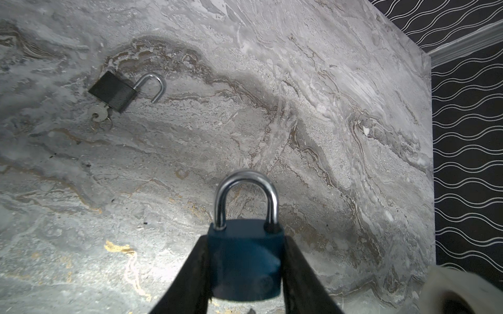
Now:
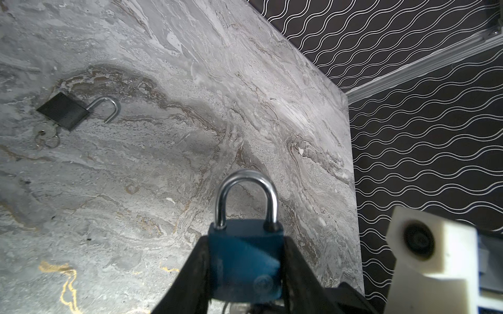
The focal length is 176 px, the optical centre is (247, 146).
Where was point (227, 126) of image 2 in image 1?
[278, 102]
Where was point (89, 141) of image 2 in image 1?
[138, 123]
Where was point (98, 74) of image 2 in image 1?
[142, 48]
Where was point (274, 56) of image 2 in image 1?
[336, 10]
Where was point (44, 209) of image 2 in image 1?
[104, 192]
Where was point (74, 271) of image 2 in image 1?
[134, 252]
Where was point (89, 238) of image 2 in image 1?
[145, 222]
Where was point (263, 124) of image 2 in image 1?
[321, 99]
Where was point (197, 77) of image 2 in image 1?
[245, 44]
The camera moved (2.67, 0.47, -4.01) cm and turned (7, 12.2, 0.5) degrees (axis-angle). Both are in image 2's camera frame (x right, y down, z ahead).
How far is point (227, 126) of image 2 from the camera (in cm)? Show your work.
Same point in image 1: (278, 102)
Lens distortion: small
With the camera's turn undone = (278, 102) rotated by (-7, -12.2, -0.5) degrees = (240, 125)
Disparity in x = 240 − 227 = 13 px
Pixels from centre = 240 − 247 = -7 px
Depth = (focal length × move right − pixels from centre × move ahead) / disparity = (176 × 2.67 − (-7) × (-4.01)) / 13 = (469.92 − 28.07) / 13 = 441.85 / 13 = 34.0 cm
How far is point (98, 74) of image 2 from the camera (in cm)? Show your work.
Same point in image 1: (142, 48)
Lens distortion: small, but non-square pixels can throw off triangulation
Depth by eye ≈ 22.9 cm
